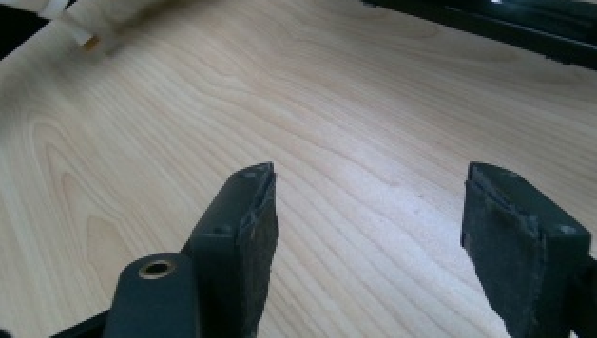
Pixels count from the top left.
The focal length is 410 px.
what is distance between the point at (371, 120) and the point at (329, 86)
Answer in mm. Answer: approx. 42mm
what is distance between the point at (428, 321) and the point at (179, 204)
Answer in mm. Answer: approx. 155mm
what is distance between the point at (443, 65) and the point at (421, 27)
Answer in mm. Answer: approx. 38mm
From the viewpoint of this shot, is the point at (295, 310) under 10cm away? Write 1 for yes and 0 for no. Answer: 0
